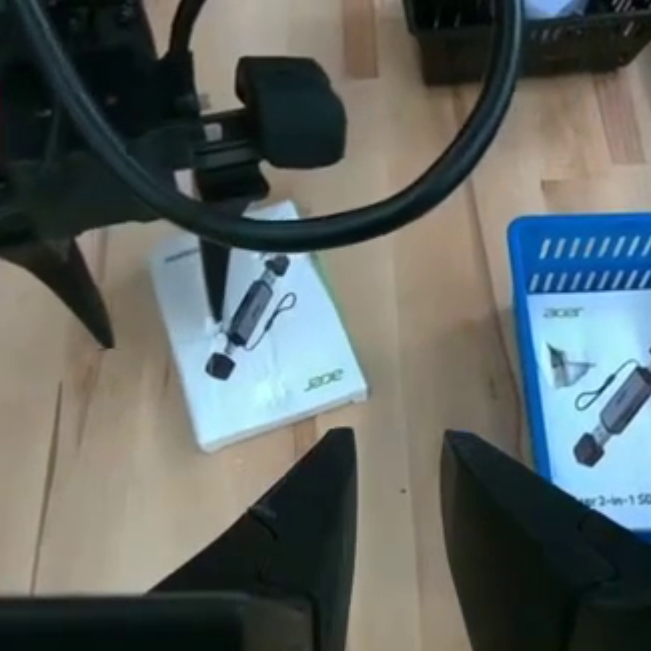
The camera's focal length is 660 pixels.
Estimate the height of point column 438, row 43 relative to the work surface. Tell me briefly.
It's 1.5 in up.
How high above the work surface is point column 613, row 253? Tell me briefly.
It's 1.5 in up.
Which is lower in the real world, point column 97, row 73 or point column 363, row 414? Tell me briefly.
It's point column 363, row 414.
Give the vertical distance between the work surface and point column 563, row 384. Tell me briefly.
Its height is 0.7 in.
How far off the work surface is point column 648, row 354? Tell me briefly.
It's 0.7 in up.
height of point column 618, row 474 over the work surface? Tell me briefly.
It's 0.8 in up.
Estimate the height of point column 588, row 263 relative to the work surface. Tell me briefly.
Its height is 1.3 in.
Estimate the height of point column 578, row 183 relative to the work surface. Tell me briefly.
Its height is 0.0 in.
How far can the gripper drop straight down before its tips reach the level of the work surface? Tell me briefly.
The tips are 7.9 in up.
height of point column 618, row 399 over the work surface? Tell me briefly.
Its height is 0.7 in.
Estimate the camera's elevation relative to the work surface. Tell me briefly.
It's 12.2 in up.
